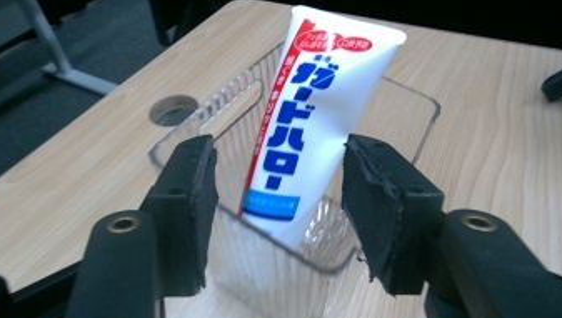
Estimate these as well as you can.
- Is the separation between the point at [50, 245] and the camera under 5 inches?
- No.
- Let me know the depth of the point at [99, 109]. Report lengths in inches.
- It's roughly 14.2 inches from the lens.
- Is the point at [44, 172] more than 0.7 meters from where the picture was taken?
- No.
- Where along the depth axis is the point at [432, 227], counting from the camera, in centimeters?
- Depth: 7.8 centimeters.
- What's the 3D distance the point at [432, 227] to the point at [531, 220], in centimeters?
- Straight line: 22.8 centimeters.
